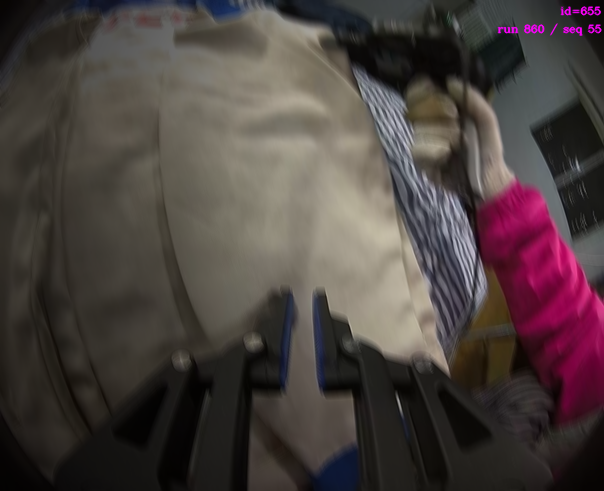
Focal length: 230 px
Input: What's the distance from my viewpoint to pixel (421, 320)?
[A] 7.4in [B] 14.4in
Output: [A] 7.4in
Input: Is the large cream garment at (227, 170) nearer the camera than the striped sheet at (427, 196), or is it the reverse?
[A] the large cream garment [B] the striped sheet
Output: [A] the large cream garment
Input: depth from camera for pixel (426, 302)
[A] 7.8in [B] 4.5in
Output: [A] 7.8in
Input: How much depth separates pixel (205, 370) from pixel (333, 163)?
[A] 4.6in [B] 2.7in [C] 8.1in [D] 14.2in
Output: [A] 4.6in
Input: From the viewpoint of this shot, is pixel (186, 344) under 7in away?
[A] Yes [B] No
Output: [A] Yes
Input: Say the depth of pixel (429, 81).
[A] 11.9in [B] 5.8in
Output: [B] 5.8in
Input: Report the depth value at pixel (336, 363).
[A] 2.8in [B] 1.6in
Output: [A] 2.8in
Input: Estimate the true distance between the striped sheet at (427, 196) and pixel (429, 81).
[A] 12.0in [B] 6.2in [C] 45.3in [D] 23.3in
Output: [B] 6.2in
